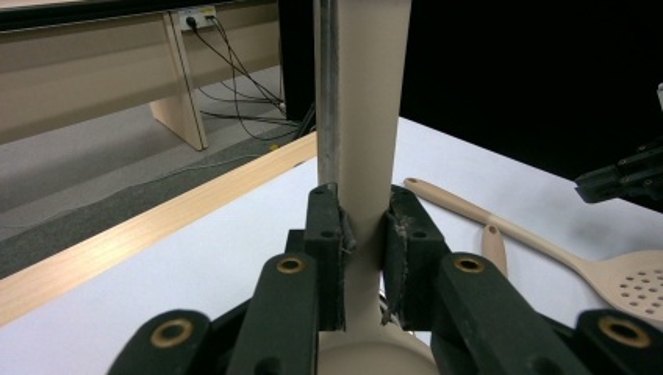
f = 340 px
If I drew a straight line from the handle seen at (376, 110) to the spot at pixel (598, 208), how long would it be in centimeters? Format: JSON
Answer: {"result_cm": 50.7}
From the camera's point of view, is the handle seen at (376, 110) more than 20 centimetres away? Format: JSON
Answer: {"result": false}
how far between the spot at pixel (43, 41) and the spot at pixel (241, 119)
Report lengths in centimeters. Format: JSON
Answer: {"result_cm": 100.2}
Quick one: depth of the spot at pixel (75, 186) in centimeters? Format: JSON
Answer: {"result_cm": 149.7}
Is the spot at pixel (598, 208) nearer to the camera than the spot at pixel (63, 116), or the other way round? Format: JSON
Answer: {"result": "spot at pixel (598, 208)"}
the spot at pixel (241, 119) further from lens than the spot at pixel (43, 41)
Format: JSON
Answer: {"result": true}
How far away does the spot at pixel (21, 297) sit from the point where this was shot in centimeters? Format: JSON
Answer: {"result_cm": 34.4}
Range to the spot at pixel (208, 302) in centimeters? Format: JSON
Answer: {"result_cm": 32.7}
